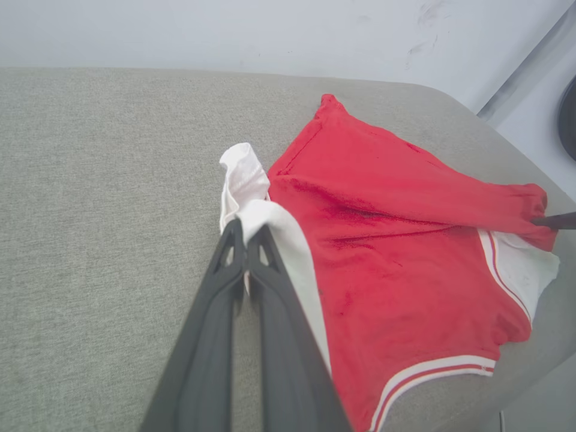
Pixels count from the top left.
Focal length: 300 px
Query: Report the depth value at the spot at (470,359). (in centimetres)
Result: Maybe 26.0 cm.
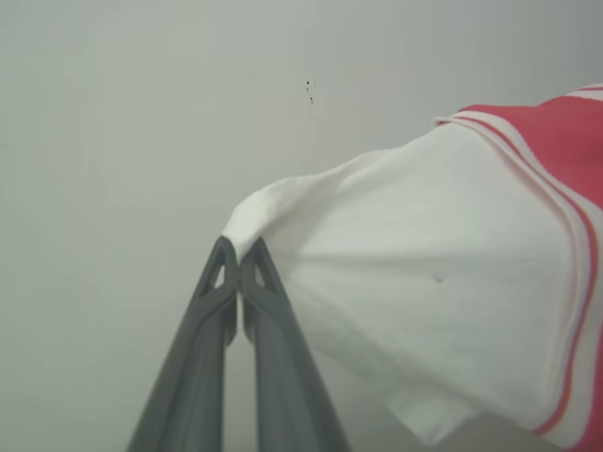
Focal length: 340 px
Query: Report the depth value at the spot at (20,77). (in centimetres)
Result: Maybe 44.5 cm.
